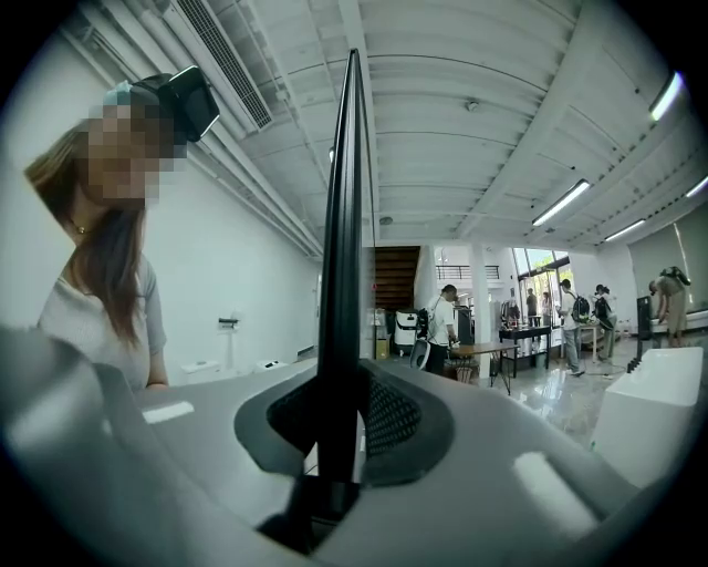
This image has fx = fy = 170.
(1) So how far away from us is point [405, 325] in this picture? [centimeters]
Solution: 331.8 centimeters.
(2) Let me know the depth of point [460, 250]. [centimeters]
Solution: 349.4 centimeters.
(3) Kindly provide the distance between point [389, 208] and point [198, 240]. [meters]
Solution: 2.389 meters.
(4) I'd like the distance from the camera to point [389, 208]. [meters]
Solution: 2.330 meters.
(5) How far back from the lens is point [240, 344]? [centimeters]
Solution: 169.0 centimeters.
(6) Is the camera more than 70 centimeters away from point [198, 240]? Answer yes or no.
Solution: Yes.
